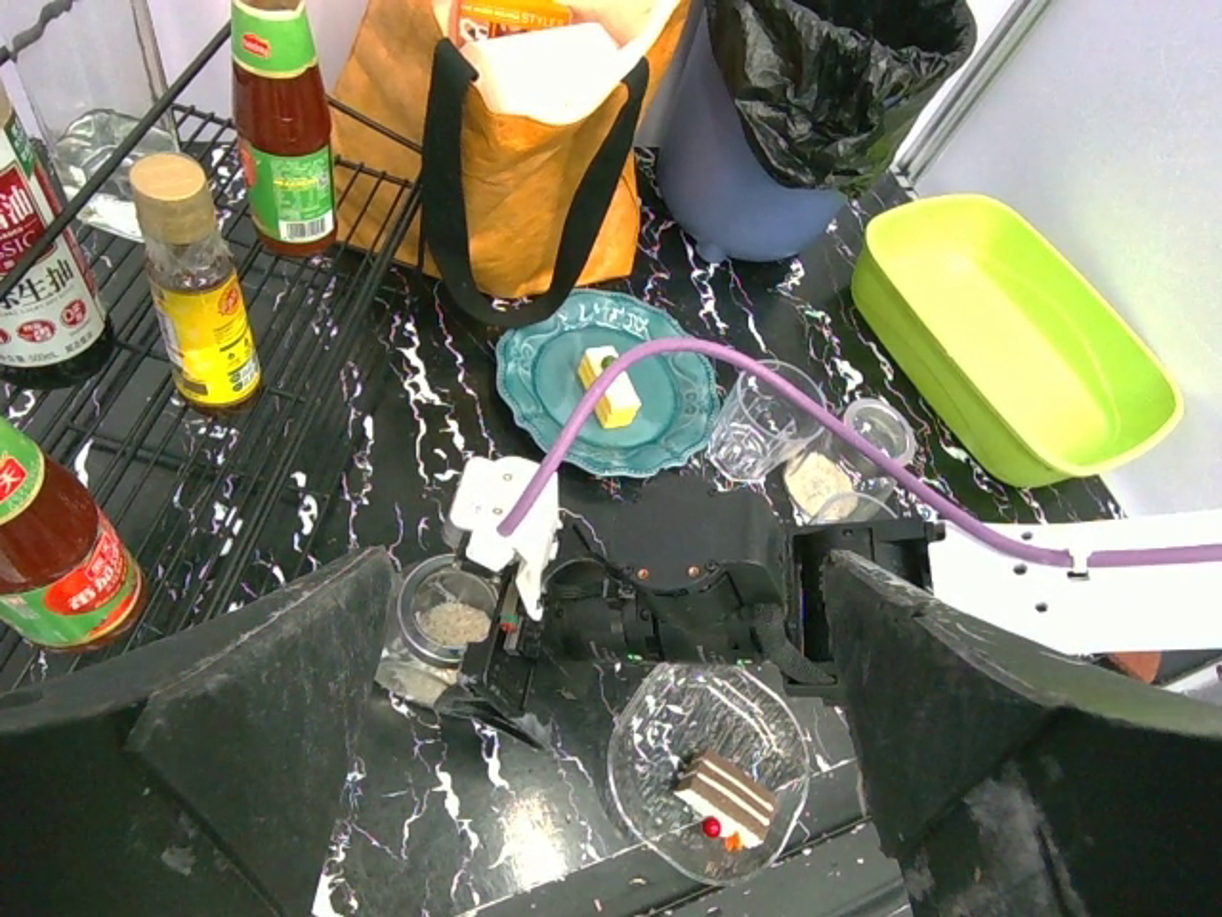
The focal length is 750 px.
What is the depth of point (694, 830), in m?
0.522
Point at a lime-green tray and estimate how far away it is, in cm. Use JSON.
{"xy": [1051, 390], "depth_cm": 86.4}
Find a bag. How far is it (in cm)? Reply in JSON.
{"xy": [527, 201], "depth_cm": 59.1}
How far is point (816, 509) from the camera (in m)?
0.675
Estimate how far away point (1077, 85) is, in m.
0.859
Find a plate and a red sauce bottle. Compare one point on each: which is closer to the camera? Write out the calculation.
Plate: at (541, 390), depth ≈ 66.2 cm
Red sauce bottle: at (281, 113), depth ≈ 40.7 cm
Compare the depths: 40.7 < 66.2
Answer: red sauce bottle
